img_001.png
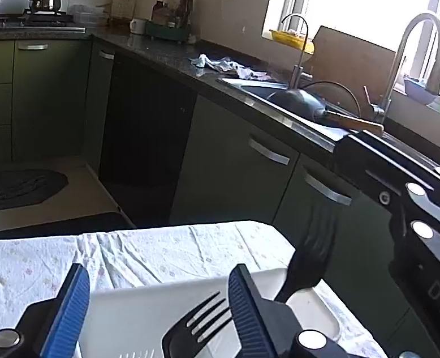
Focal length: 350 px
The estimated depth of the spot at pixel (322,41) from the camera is 129 centimetres.
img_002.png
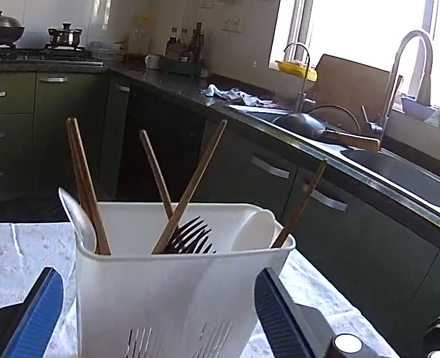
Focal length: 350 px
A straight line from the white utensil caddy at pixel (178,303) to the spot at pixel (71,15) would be 229 centimetres long.
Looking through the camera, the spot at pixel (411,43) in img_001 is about 112 centimetres away.
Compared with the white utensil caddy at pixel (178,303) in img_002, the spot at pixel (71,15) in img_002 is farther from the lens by 175 centimetres.
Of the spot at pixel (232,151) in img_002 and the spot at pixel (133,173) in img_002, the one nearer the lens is the spot at pixel (232,151) in img_002.
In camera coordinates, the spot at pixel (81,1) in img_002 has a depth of 196 centimetres.
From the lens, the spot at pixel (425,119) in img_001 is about 105 centimetres away.
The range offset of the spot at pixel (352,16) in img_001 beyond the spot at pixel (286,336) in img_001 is 122 centimetres.
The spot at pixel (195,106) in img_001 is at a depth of 106 centimetres.
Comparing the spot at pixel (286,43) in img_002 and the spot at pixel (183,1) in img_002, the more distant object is the spot at pixel (183,1) in img_002.
